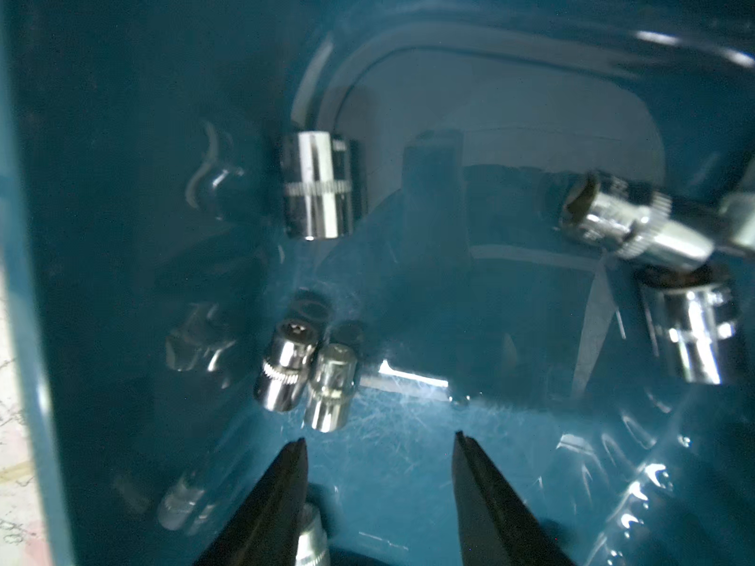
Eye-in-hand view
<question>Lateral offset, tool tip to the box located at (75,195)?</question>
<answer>Approximately 4.5 centimeters left.</answer>
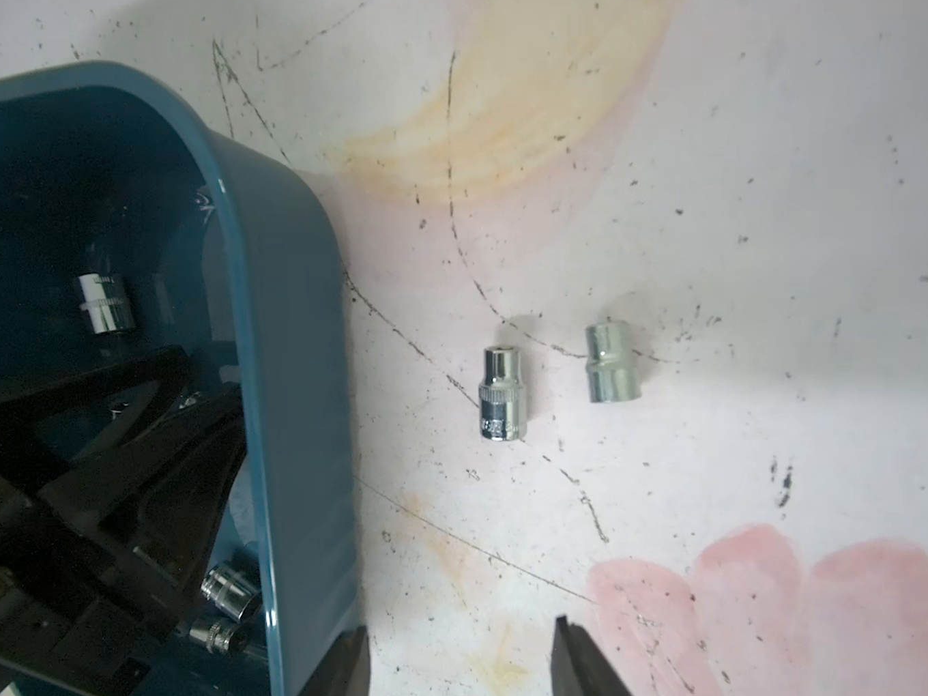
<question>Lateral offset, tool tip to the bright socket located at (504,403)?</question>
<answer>Approximately 1.6 centimeters right.</answer>
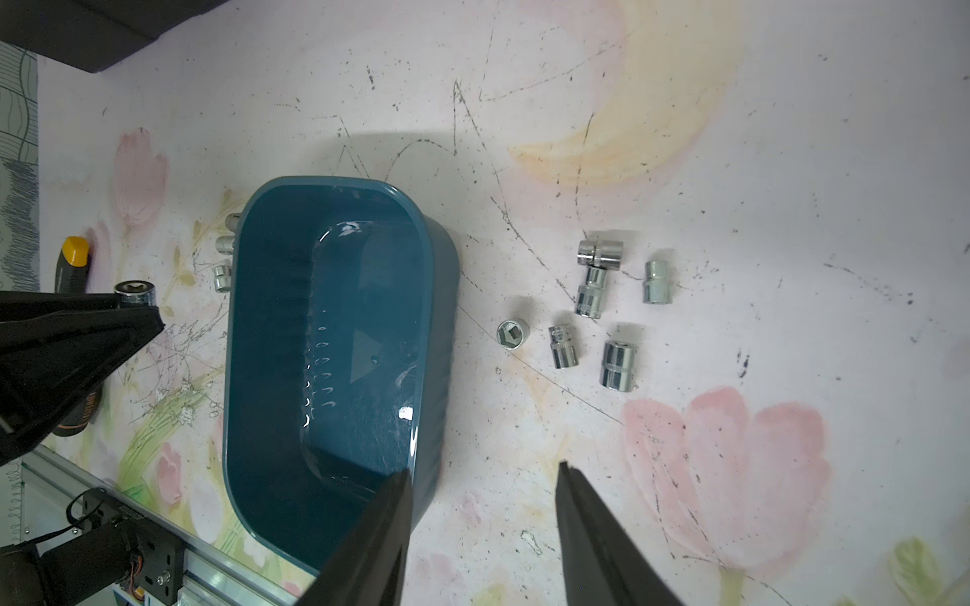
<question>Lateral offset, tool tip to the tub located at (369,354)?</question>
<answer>Approximately 9.5 centimeters left.</answer>
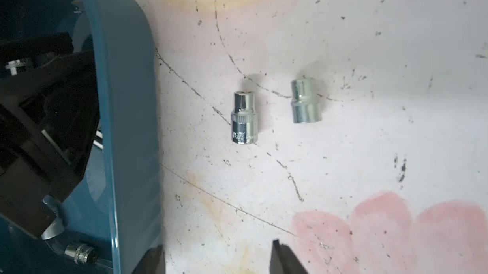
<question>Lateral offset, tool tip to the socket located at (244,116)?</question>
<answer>Approximately 1.7 centimeters right.</answer>
